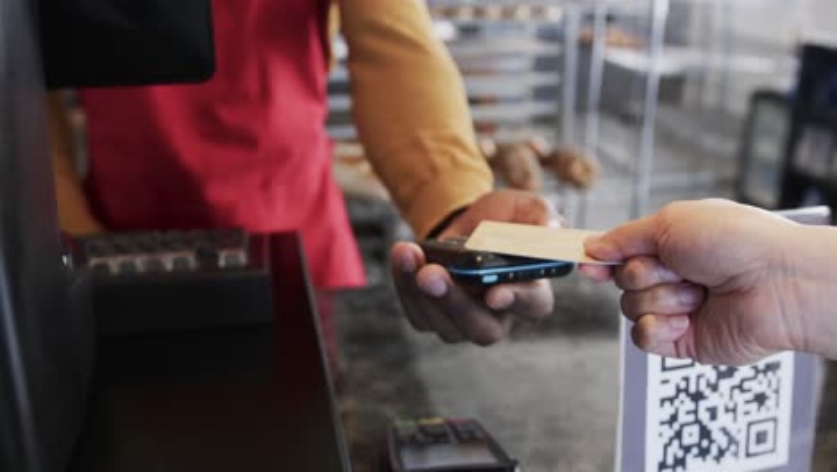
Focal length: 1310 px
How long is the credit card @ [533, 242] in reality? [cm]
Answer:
8.0 centimetres
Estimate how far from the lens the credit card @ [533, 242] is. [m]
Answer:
0.696 metres
